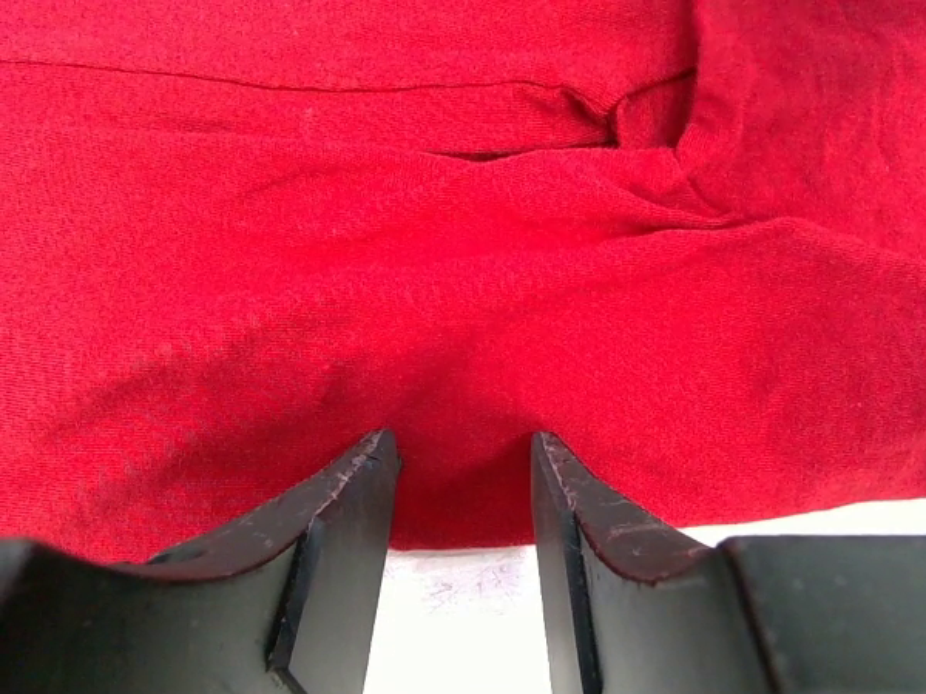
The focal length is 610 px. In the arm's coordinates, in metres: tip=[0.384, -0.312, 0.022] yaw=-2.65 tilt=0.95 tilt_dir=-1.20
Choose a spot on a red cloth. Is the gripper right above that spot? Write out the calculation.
Red cloth: pixel (283, 247)
Spot straight below the gripper: (460, 443)
Offset right in the picture ~ -0.043 m
Offset up in the picture ~ 0.048 m
Picture right, in the arm's axes = (cos(yaw), sin(yaw)) = (cos(-2.65), sin(-2.65)) = (-0.882, -0.472)
Picture up, in the arm's axes = (-sin(yaw), cos(yaw)) = (0.472, -0.882)
Move = offset right * picture right + offset up * picture up = -0.043 * (-0.882, -0.472) + 0.048 * (0.472, -0.882) = (0.061, -0.022) m
New position = tip + move = (0.384, -0.312) + (0.061, -0.022) = (0.445, -0.334) m
Length of the move = sqrt(0.061**2 + (-0.022)**2) = 0.065 m
Lined up (within 0.02 m)? 0.065 >= 0.02, so no
